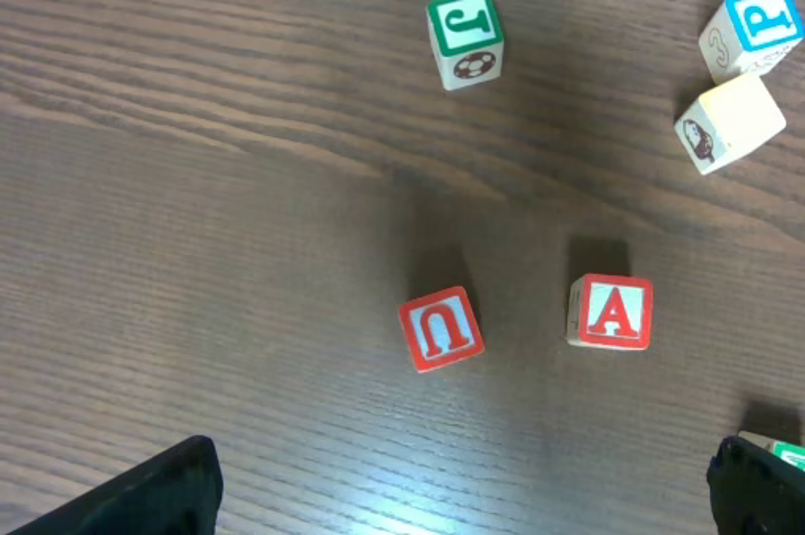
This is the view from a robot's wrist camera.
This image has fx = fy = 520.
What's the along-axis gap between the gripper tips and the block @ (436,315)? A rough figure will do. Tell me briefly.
About 12 centimetres.

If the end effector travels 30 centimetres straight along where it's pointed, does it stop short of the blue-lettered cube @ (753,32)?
No.

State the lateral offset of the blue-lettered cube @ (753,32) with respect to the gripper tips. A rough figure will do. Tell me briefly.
Probably 13 centimetres right.

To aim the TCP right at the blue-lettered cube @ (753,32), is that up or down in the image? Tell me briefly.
Up in the wrist-cam view.

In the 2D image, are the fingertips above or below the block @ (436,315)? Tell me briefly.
In the 2D image, the fingertips are below the block @ (436,315).

